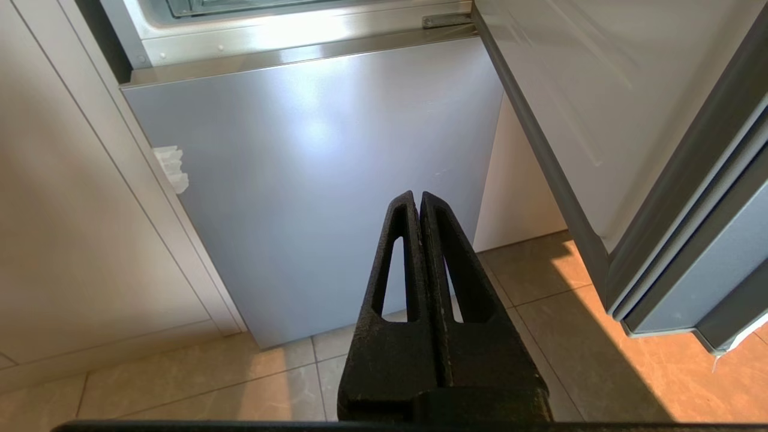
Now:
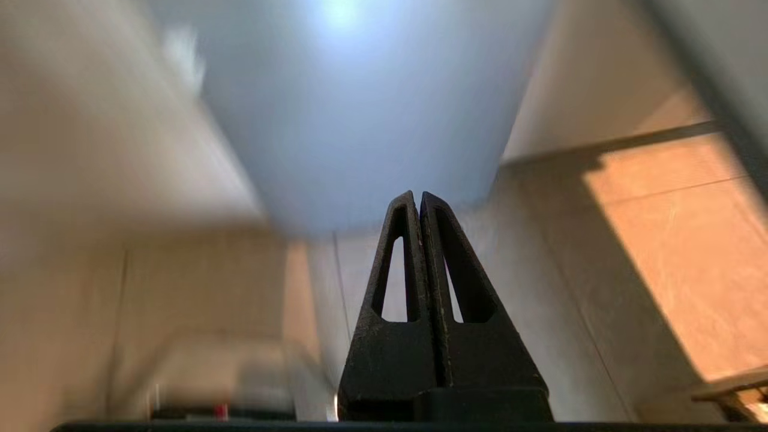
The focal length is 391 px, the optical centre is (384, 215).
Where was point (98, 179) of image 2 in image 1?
[68, 291]
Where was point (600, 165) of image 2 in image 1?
[567, 251]
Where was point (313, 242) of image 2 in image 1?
[291, 346]
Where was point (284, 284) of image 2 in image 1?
[259, 395]
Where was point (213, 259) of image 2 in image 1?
[183, 374]
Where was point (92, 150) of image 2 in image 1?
[66, 262]
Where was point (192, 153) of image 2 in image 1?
[169, 260]
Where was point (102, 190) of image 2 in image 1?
[70, 303]
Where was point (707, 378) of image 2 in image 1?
out of view
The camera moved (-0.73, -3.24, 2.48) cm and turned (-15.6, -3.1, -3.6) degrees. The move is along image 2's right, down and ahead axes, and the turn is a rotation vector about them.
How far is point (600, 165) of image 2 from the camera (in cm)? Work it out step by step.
In image 1: (567, 251)
Lens distortion: small
With the camera's turn undone = (567, 251) rotated by (15.6, 3.1, 3.6) degrees = (596, 156)
Parallax in y = 156 − 165 = -9 px, too small to triangulate
Depth ≈ 125.4 cm
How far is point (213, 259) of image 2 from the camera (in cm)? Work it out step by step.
In image 1: (183, 374)
Lens distortion: small
With the camera's turn undone = (183, 374) rotated by (15.6, 3.1, 3.6) degrees = (215, 247)
Parallax in y = 247 − 259 = -12 px
Pixels from centre = 247 − 215 = 32 px
Depth = (focal length × move down − pixels from centre × move ahead) ÷ parallax = (391 × (-3.24) − 32 × 2.48) ÷ (-12) = (-1266.84 − 79.36) ÷ (-12) = -1346.2 ÷ (-12) = 112.2 cm
